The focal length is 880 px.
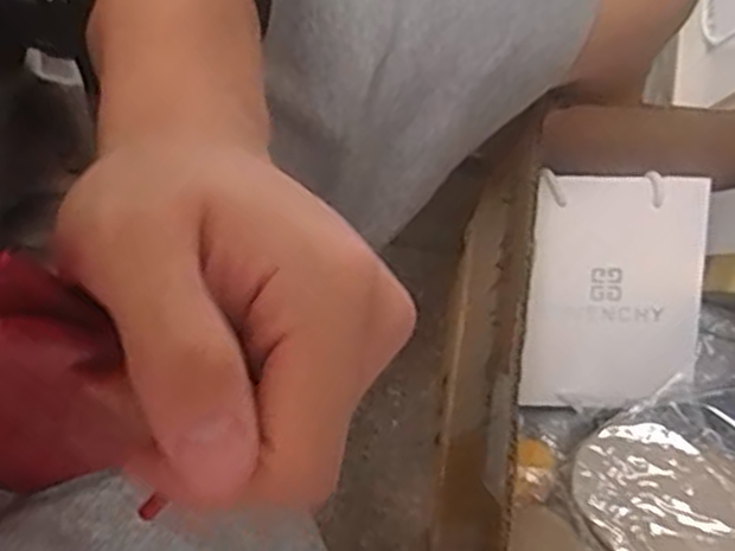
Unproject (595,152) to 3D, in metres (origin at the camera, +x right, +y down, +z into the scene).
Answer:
(0.165, -0.089, 0.636)

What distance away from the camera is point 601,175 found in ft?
2.140

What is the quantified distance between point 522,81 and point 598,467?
0.851 feet

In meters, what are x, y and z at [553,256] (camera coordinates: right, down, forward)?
(0.143, -0.014, 0.671)

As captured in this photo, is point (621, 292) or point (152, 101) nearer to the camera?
point (152, 101)

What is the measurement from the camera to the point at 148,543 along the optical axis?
1.254 ft

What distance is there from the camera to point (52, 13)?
36.3cm

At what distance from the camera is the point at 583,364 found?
67.2 centimetres

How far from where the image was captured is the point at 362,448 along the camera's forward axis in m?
0.956

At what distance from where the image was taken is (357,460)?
3.123 feet

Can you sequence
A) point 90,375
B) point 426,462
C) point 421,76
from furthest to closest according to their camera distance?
point 426,462, point 421,76, point 90,375

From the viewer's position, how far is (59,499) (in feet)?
1.170

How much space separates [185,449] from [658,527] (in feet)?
1.484

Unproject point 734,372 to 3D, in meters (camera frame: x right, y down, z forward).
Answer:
(0.294, 0.078, 0.692)

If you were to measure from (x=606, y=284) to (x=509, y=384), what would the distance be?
15.9 centimetres

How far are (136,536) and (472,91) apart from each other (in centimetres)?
28.2

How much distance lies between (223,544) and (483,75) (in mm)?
278

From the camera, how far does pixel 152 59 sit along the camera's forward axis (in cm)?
24.7

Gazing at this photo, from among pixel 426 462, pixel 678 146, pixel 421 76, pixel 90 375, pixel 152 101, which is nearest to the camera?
pixel 90 375

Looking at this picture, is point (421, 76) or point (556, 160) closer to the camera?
point (421, 76)

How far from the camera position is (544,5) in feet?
1.479

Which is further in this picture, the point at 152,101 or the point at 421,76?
the point at 421,76

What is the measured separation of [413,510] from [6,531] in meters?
0.641
